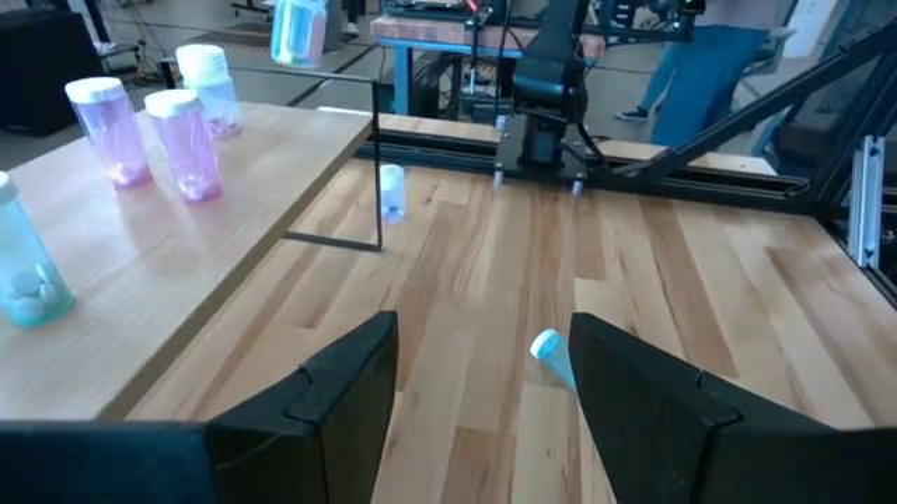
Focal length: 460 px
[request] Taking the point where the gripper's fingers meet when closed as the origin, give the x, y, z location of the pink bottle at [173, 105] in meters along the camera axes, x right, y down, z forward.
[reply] (-0.160, -0.100, 0.132)
